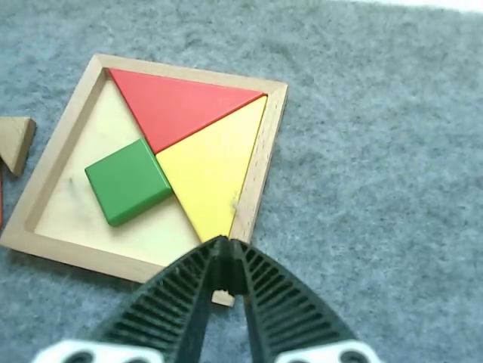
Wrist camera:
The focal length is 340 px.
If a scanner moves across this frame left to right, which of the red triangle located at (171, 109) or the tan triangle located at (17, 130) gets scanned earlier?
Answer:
The tan triangle
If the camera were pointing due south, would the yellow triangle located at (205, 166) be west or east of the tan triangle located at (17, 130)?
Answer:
West
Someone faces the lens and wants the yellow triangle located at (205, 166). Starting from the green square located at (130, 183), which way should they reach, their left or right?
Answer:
Left
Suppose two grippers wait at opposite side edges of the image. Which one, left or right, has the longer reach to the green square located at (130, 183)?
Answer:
Right
